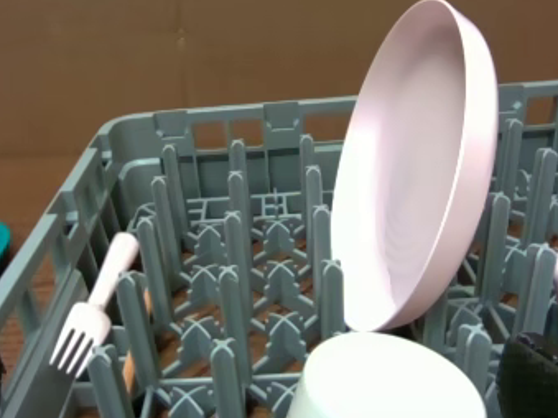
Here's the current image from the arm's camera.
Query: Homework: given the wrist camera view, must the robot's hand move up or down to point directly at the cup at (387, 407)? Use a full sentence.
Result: In image space, the end effector points at the cup at (387, 407) after moving down.
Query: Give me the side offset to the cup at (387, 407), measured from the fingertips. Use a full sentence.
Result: The lateral shift required before the jaws line up with the cup at (387, 407) is 4.1 centimetres right.
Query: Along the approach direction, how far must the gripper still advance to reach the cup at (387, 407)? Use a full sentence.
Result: Measured along the approach axis, the fingertips are short of the cup at (387, 407) by 4.1 centimetres.
